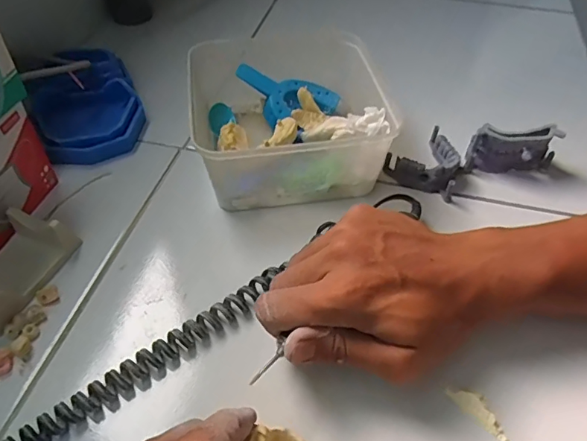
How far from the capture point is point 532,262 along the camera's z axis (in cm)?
29.6

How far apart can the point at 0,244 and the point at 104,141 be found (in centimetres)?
12.2

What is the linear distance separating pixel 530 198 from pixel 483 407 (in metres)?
0.205

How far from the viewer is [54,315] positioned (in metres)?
0.337

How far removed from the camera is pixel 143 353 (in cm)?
30.5

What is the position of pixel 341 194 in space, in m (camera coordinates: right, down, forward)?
(0.040, -0.021, 0.405)

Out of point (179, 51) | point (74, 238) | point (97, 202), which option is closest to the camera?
point (74, 238)

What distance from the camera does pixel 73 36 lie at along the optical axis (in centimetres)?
57.8

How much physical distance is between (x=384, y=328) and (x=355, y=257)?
4.3cm

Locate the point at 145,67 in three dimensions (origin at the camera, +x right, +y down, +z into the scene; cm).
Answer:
(-22.1, -22.8, 72.5)

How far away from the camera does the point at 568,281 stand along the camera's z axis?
30.1cm

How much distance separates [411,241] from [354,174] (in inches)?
4.44

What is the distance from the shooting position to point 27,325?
0.324m

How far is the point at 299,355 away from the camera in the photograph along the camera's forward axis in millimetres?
266

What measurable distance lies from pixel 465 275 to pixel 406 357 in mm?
62

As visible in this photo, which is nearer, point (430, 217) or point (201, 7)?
point (430, 217)

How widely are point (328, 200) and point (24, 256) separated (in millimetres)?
238

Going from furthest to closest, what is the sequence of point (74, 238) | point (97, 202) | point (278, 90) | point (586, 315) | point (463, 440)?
point (278, 90)
point (97, 202)
point (74, 238)
point (586, 315)
point (463, 440)

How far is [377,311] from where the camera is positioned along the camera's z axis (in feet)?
0.871

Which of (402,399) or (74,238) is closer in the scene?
(402,399)

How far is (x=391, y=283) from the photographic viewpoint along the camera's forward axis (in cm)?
27.5

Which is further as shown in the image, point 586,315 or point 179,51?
point 179,51

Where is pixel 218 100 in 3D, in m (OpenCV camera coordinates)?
(-0.073, -0.116, 0.473)
